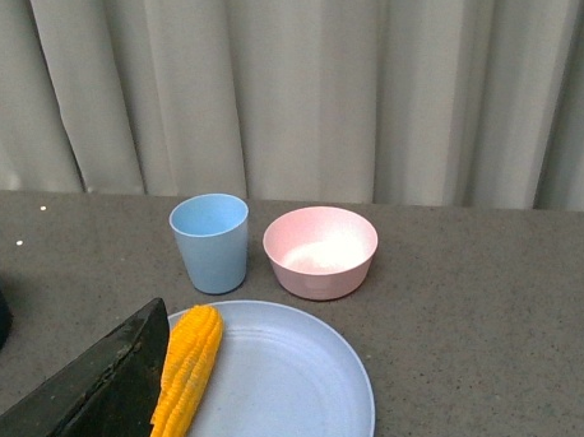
TCP correction for the corn at pixel (195, 336) = 11.4 centimetres left; 23.5 centimetres down
depth at the corn at pixel (195, 336) = 41.2 centimetres
